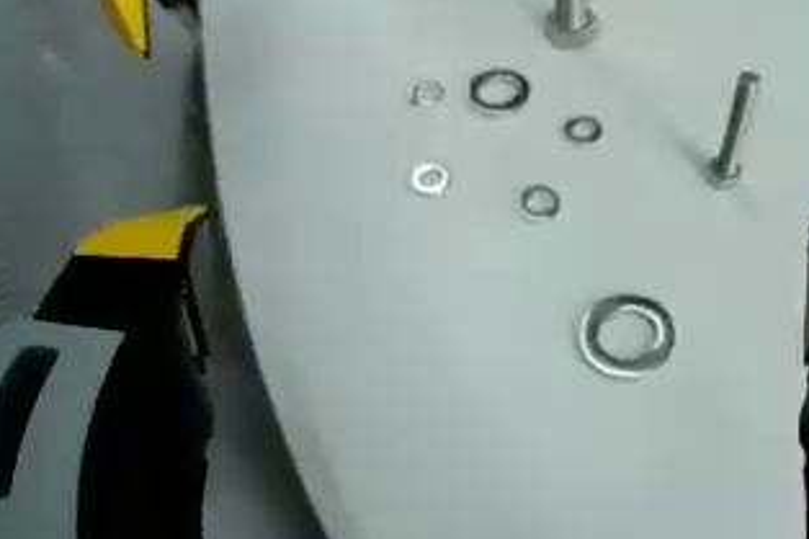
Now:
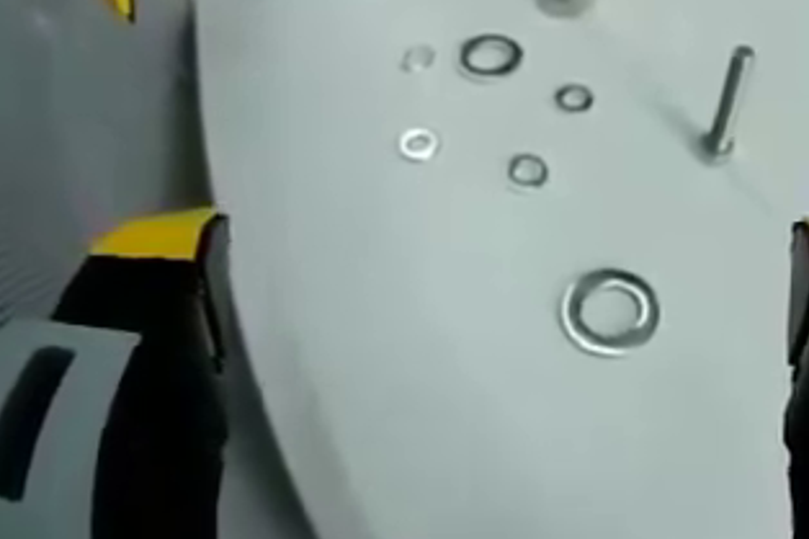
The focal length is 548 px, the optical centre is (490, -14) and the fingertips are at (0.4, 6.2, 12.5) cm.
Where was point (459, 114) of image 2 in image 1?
[470, 148]
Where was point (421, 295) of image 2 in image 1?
[436, 325]
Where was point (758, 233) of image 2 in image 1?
[768, 253]
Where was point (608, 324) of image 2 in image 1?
[624, 347]
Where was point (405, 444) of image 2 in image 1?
[424, 469]
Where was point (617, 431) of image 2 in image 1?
[634, 451]
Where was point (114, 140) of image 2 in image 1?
[126, 176]
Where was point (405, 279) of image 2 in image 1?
[420, 310]
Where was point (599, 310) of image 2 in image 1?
[615, 334]
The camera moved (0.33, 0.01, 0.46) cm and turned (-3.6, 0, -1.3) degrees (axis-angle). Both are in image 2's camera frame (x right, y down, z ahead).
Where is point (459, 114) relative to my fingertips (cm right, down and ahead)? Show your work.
Match in image 1: (470, 148)
Lens distortion: small
Corrected for the turn = (470, 148) rotated by (3.6, 0, 1.3) degrees = (467, 111)
Parallax in x = 467 - 459 = 8 px, too small to triangulate
Estimated depth: about 26.3 cm
Right of the camera: about -1.5 cm
Down from the camera: about 6.3 cm
From the fingertips = (right, down, depth) - fingertips = (-1.5, 6.3, 26.3) - (0.4, 6.2, 12.5) = (-1.9, 0.1, 13.8) cm
Is that point where the fingertips would close? no
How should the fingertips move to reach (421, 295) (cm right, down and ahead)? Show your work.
Match in image 1: (436, 325)
Lens distortion: too large to triangulate
Estimated depth: about 18.4 cm
Right of the camera: about -2.6 cm
Down from the camera: about 11.8 cm
From the fingertips = (right, down, depth) - fingertips = (-2.6, 11.8, 18.4) - (0.4, 6.2, 12.5) = (-3.0, 5.6, 5.9) cm
Is that point where the fingertips would close? no
